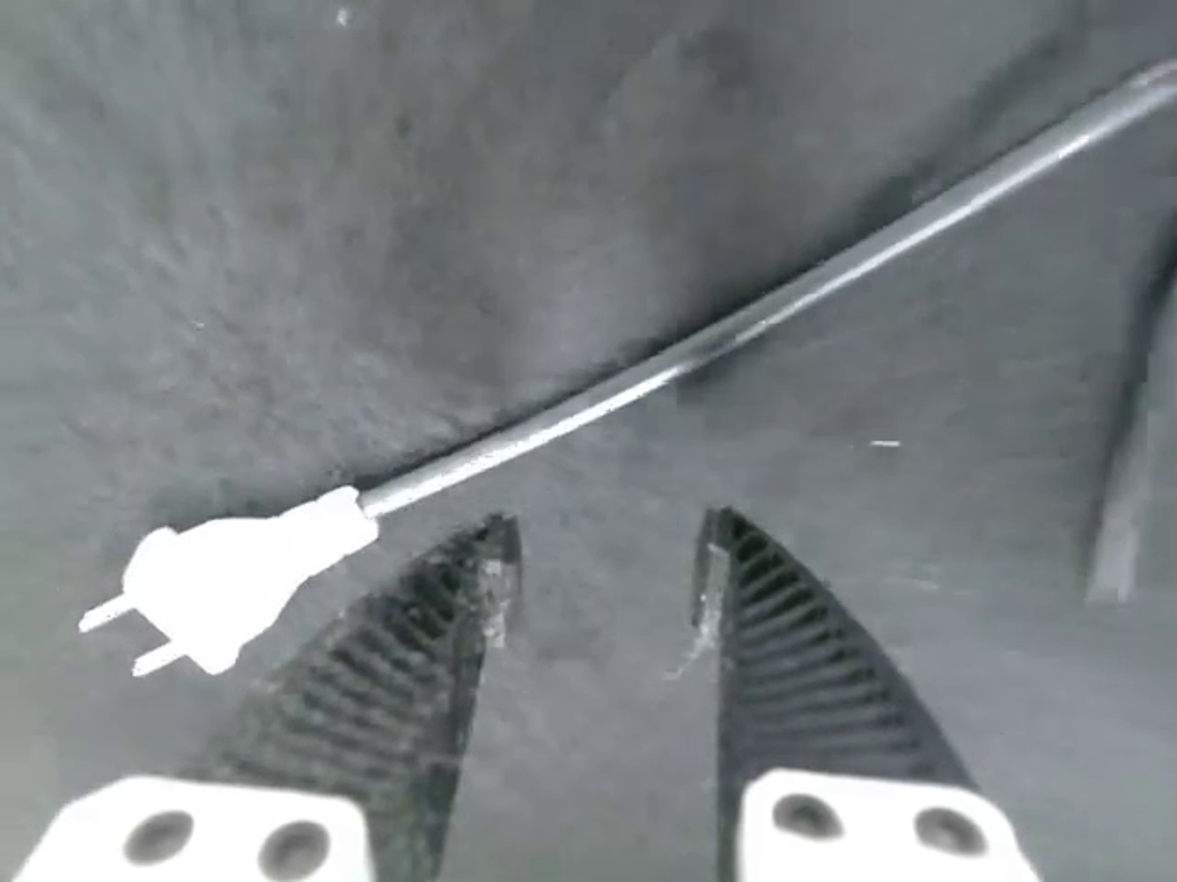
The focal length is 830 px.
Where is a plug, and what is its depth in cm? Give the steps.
Location: (228, 585)
Edge pixels: (192, 530), (274, 622)
Size in pixels = sqrt((274 - 192)**2 + (622 - 530)**2) = 123 px
Actual size ~ 2.3 cm
Distance = focal length * actual size / size in pixels = 830 * 2.3 / 123 = 15.5 cm
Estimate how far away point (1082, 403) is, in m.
0.149
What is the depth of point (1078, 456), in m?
0.154
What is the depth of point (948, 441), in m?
0.153
